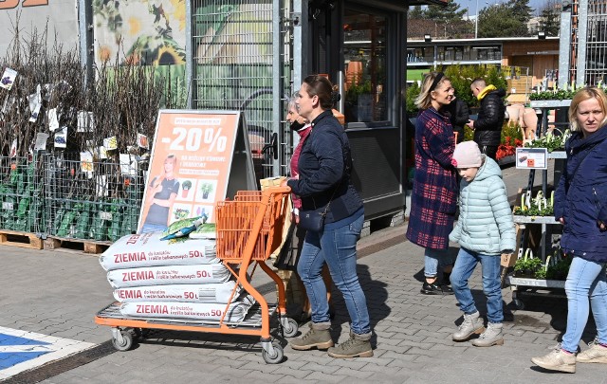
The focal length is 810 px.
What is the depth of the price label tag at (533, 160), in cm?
605.5
